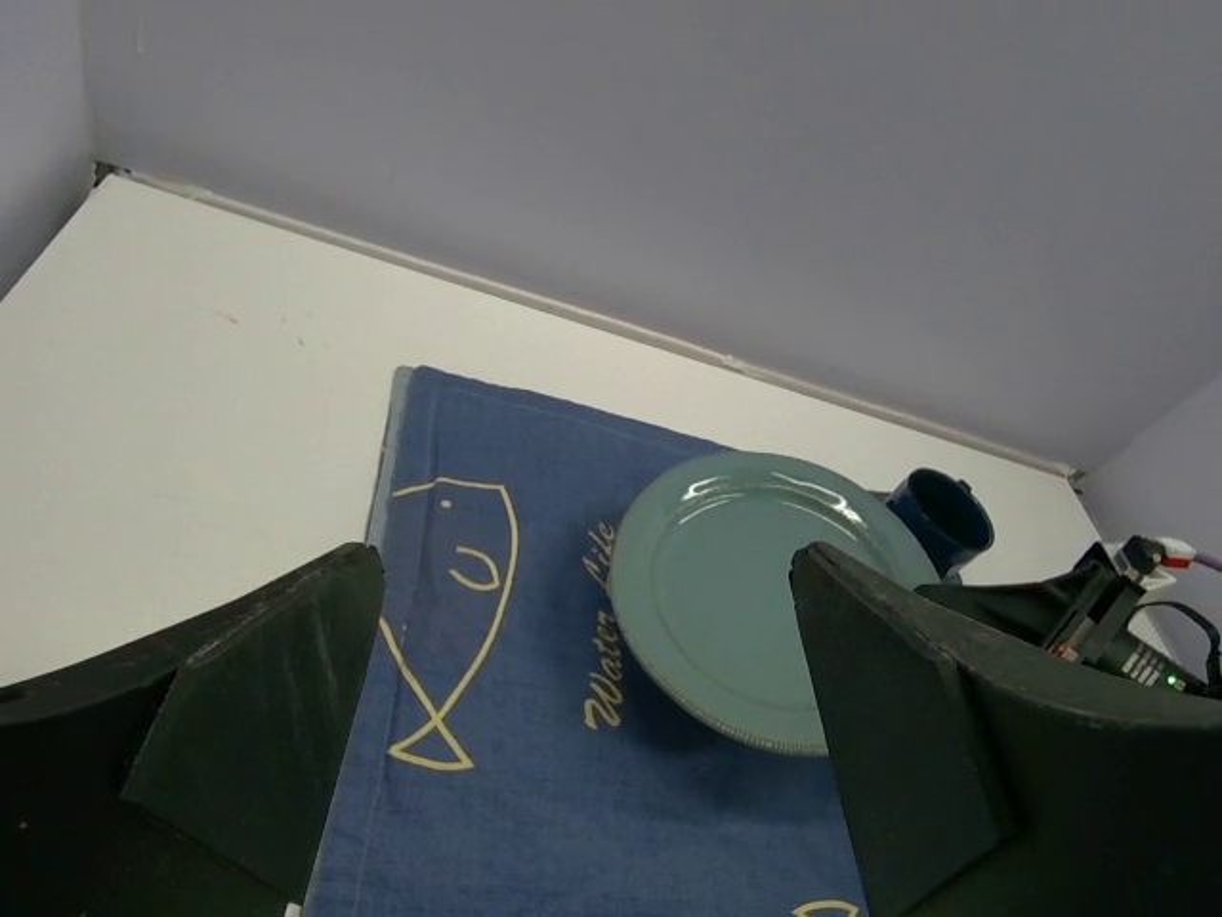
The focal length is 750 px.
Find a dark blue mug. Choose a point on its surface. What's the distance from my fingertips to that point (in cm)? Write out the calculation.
Where the fingertips would meet: pixel (587, 550), depth ≈ 14.9 cm
Dark blue mug: pixel (936, 505), depth ≈ 66.9 cm
Forward = object depth − fingertip depth = 66.9 − 14.9 = 52.0 cm
Right of the fingertips ≈ 29.4 cm
Down from the fingertips ≈ 1.6 cm
Total distance = √(forward² + right² + down²) = √(52.0² + 29.4² + 1.6²) = 59.8 cm
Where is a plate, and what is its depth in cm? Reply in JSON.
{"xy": [711, 535], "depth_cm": 51.8}
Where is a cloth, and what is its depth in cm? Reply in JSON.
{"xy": [524, 778], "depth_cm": 42.3}
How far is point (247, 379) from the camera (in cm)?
52.8
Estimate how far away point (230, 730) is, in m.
0.093
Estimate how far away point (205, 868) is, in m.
0.087
